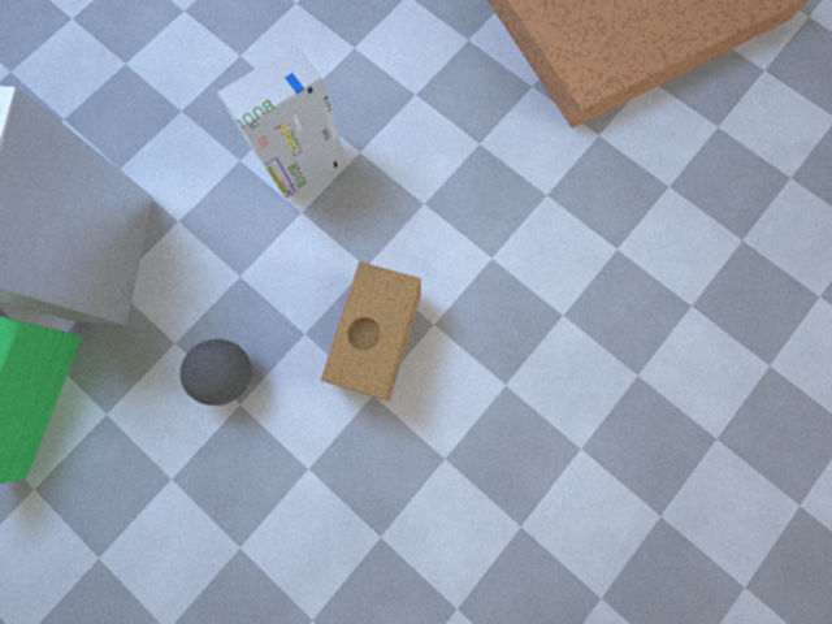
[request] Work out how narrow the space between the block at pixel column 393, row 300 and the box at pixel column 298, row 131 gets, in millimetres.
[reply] 78
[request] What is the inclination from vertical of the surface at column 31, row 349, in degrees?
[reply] 0
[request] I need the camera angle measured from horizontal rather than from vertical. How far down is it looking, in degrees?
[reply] 78
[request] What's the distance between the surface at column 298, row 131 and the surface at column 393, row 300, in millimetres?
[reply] 111
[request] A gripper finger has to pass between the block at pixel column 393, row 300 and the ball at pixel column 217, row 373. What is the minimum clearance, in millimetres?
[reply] 47
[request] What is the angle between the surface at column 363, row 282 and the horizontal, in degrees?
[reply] 0
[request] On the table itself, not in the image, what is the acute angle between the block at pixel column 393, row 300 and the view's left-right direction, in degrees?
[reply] 74
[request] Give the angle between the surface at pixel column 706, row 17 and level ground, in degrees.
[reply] 0
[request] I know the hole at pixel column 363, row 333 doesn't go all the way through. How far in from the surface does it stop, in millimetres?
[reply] 6
